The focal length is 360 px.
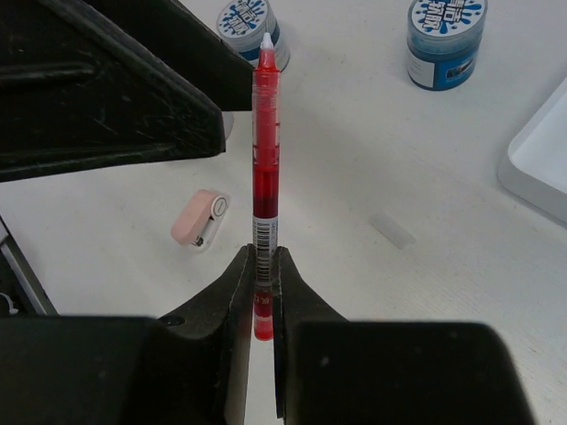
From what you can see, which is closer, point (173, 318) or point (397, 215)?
point (173, 318)

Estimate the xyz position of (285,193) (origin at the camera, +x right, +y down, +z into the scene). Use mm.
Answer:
(2, -20, 377)

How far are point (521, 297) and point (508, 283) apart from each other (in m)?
0.01

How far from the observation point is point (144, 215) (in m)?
0.43

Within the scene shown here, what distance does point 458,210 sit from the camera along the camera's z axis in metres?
0.32

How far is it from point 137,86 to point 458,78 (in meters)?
0.34

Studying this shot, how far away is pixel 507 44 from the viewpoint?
356mm

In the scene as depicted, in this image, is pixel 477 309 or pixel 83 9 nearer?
pixel 83 9

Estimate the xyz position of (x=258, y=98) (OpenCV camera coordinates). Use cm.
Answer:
(-0.8, -3.8, 12.0)

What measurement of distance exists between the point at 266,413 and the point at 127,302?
0.637 ft

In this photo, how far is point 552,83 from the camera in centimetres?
32.9

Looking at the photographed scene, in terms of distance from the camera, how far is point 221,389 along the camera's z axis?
7.3 centimetres

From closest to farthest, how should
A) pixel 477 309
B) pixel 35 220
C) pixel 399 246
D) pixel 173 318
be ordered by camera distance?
pixel 173 318 → pixel 477 309 → pixel 399 246 → pixel 35 220

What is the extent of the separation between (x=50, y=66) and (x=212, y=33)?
75 mm

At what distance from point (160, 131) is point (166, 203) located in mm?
346

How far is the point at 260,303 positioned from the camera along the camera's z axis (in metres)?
0.15

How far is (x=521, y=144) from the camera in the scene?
0.31 meters

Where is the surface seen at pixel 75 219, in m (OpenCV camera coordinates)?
(-0.270, 0.009, 0.461)

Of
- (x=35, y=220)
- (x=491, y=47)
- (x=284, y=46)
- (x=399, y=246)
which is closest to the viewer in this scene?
(x=399, y=246)

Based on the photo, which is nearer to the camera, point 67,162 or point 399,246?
point 67,162

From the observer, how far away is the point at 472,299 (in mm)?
290

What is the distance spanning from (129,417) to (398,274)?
0.30 m

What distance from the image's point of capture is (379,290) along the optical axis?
31.5 cm
